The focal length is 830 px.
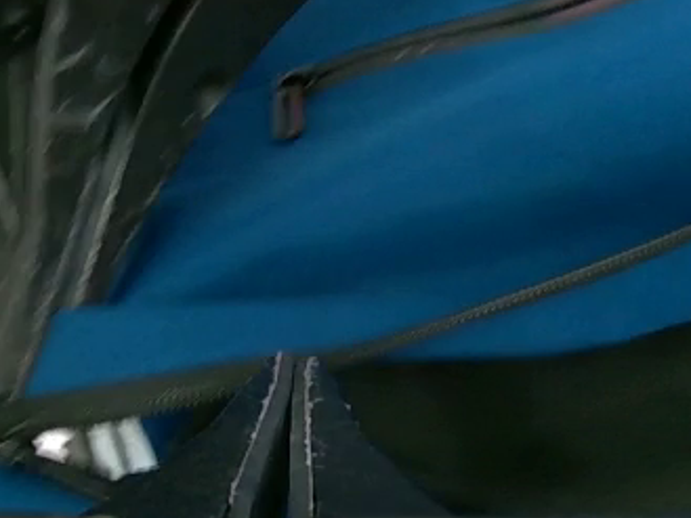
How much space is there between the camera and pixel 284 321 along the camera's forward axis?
0.18 meters

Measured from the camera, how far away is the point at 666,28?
0.23 metres

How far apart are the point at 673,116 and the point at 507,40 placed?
0.217 ft

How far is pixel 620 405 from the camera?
24.1cm

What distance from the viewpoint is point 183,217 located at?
198 mm

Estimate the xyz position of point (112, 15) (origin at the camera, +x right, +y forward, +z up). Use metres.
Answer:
(-0.043, 0.152, 0.045)

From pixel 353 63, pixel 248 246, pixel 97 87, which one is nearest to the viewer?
pixel 97 87

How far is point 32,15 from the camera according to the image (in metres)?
0.18

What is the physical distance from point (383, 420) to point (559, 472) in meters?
0.06

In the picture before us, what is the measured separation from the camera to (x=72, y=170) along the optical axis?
0.17m

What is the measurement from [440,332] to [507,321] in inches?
0.82

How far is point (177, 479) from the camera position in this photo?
0.290 ft

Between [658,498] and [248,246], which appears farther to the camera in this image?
[658,498]

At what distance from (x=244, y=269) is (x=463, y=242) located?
0.05 meters

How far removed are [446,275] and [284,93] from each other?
10.6 centimetres

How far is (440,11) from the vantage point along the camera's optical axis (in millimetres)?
274

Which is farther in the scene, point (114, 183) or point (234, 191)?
point (234, 191)

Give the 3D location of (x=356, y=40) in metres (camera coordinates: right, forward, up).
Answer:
(0.003, 0.279, 0.073)

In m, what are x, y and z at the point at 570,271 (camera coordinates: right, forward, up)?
(0.055, 0.202, -0.003)

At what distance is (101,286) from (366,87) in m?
0.13

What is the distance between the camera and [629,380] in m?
0.24

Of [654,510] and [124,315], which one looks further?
[654,510]

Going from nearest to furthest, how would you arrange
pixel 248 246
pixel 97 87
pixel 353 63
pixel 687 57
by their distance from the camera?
1. pixel 97 87
2. pixel 248 246
3. pixel 687 57
4. pixel 353 63
